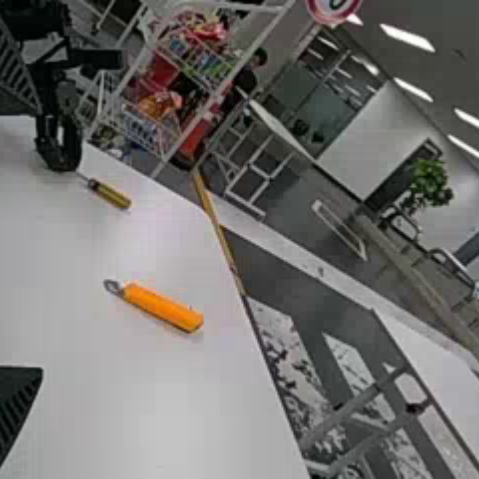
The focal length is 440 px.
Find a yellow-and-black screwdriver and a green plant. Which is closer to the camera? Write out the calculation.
Yellow-and-black screwdriver: at (102, 188), depth ≈ 74.0 cm
Green plant: at (430, 194), depth ≈ 690.8 cm
Comparison: 74.0 < 690.8
Answer: yellow-and-black screwdriver
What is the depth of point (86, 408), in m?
0.407
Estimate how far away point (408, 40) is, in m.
5.798
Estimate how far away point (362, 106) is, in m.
6.847
